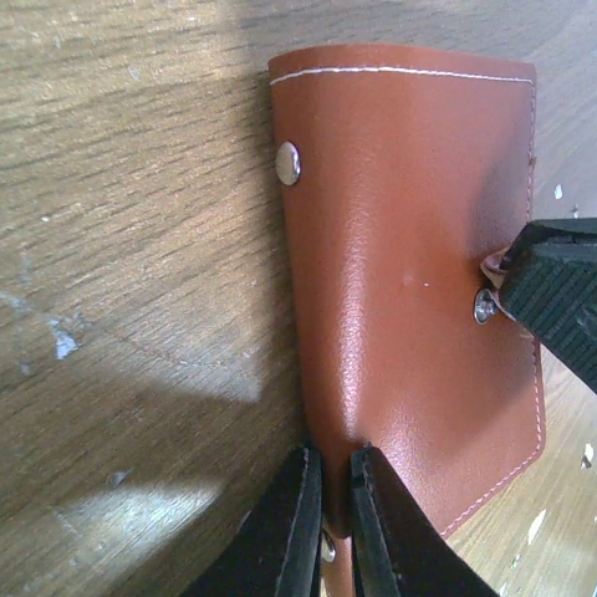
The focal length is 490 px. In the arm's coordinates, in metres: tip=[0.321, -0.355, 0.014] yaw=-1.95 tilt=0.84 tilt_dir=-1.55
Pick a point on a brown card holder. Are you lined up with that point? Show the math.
Brown card holder: pixel (411, 137)
Spot straight below the gripper: (334, 478)
Offset right in the picture ≈ 0.007 m
Offset up in the picture ≈ 0.063 m
Picture right, in the arm's axes = (cos(yaw), sin(yaw)) = (cos(-1.95), sin(-1.95)) = (-0.370, -0.929)
Picture up, in the arm's axes = (-sin(yaw), cos(yaw)) = (0.929, -0.370)
Move = offset right · picture right + offset up · picture up = 0.007 · (-0.370, -0.929) + 0.063 · (0.929, -0.370) = (0.056, -0.030) m
Target = tip + move = (0.321, -0.355) + (0.056, -0.030) = (0.377, -0.385) m
Length of the move = √(0.056² + (-0.030)²) = 0.064 m
Lined up (within 0.02 m)? 0.064 ≥ 0.02, so no
